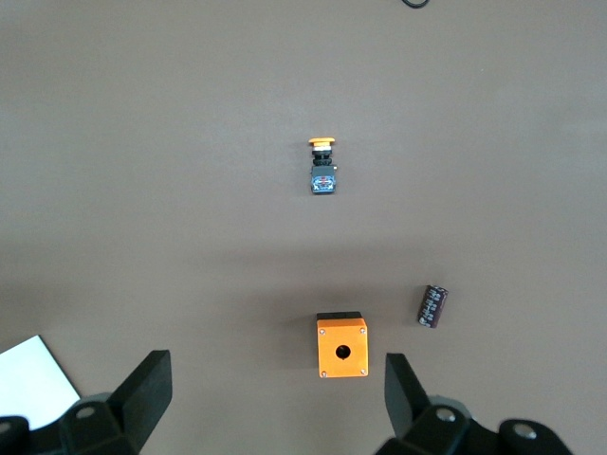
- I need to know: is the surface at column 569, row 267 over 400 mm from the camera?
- yes
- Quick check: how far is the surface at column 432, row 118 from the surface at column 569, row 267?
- approx. 329 mm
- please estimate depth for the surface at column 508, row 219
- approx. 575 mm
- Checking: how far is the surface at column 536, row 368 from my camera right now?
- approx. 604 mm
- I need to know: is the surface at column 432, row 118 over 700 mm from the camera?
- no
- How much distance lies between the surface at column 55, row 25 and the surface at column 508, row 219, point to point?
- approx. 750 mm
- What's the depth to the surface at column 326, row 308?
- approx. 593 mm
